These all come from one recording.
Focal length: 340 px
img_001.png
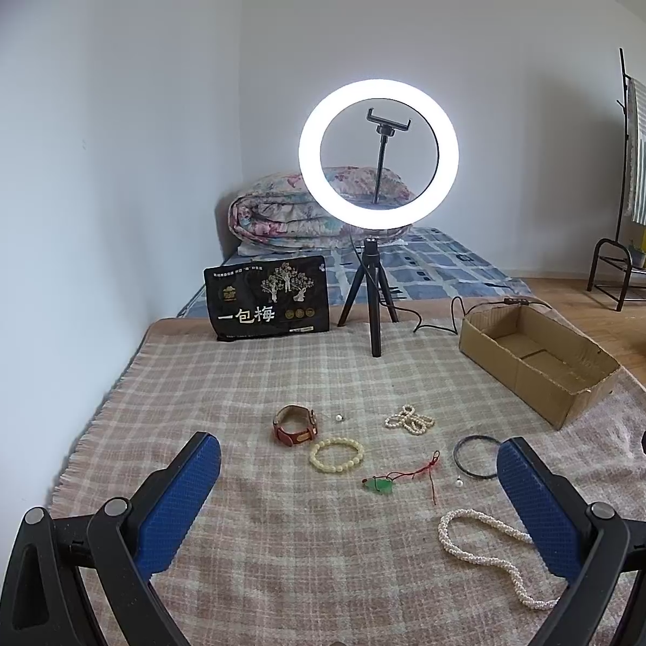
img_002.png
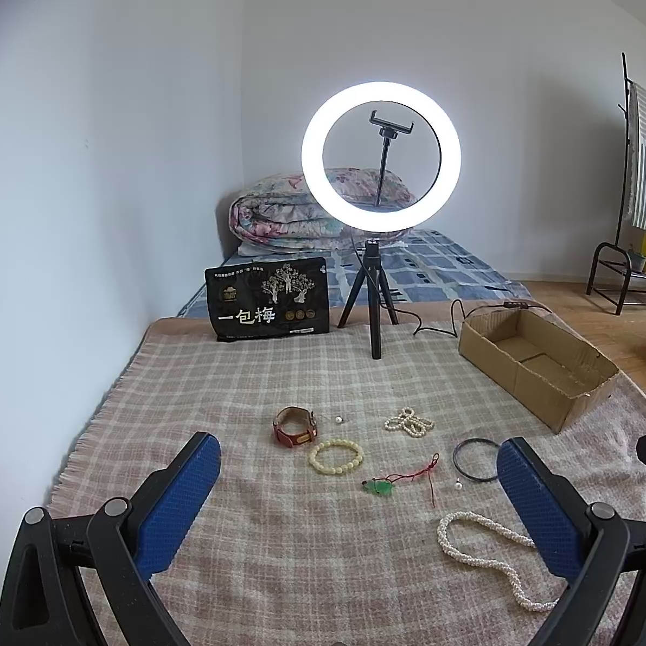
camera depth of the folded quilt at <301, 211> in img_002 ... 1.203 m.
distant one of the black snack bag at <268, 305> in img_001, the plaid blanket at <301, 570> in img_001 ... The black snack bag.
